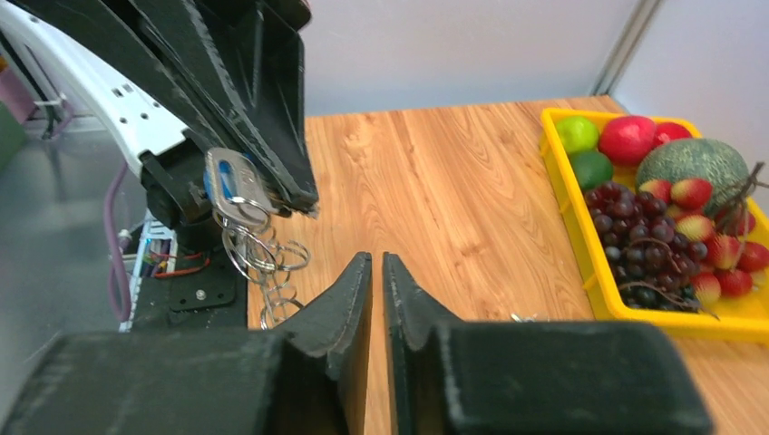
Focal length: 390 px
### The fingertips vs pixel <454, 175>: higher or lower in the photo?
lower

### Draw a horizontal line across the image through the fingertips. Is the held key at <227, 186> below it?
no

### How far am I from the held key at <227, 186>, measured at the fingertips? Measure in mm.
59

